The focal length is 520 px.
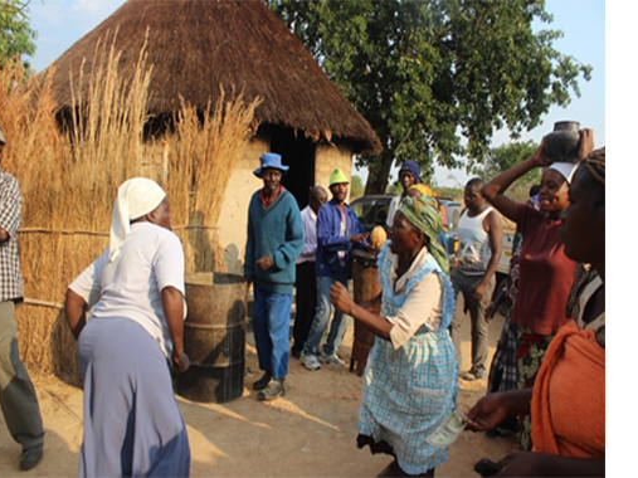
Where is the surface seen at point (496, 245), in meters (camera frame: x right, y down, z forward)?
(1.42, 0.06, 4.28)

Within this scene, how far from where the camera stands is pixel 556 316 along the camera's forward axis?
9.91 ft

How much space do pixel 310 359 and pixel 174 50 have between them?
18.7ft

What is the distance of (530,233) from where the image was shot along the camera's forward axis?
125 inches

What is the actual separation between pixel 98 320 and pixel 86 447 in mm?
563

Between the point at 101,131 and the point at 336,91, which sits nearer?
the point at 101,131

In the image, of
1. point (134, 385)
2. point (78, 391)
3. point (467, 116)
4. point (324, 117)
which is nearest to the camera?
point (134, 385)

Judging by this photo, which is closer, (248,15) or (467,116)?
(248,15)

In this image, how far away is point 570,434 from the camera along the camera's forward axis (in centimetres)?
133

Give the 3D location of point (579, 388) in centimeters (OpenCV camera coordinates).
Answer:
(63, 36, 131)

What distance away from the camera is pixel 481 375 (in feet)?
15.6

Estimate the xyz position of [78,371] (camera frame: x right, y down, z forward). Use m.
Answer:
(-2.05, 1.13, 4.38)

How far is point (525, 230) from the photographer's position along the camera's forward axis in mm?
3220

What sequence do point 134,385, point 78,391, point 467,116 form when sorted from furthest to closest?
point 467,116, point 78,391, point 134,385

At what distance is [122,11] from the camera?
9797mm

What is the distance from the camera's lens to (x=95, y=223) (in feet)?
14.1

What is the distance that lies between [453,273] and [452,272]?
0.03m

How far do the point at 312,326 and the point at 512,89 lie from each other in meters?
10.0

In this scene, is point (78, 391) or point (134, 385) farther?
point (78, 391)

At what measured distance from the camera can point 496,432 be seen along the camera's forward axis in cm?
373

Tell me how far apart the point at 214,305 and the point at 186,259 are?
0.96 metres

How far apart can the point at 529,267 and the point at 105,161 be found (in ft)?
11.0

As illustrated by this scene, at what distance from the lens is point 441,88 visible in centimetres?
1318
